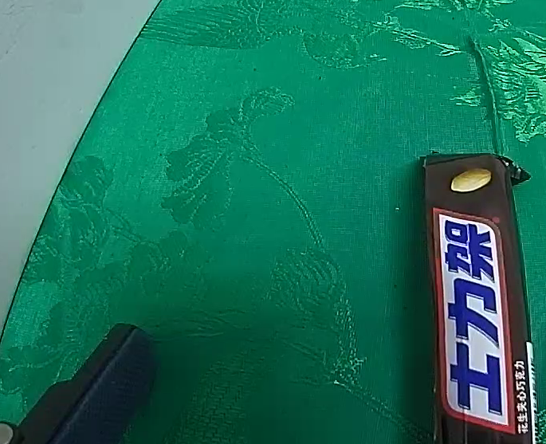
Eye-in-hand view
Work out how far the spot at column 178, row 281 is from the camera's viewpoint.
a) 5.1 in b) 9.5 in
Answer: a
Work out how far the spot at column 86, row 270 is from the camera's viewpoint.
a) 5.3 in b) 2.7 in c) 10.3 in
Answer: a
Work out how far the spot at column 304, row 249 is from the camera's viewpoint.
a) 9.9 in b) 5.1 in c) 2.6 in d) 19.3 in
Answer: b
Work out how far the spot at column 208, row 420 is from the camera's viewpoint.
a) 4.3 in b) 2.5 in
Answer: a
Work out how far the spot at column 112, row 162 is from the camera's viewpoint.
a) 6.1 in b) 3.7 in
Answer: a
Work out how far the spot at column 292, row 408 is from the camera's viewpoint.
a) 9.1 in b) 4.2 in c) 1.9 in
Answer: b
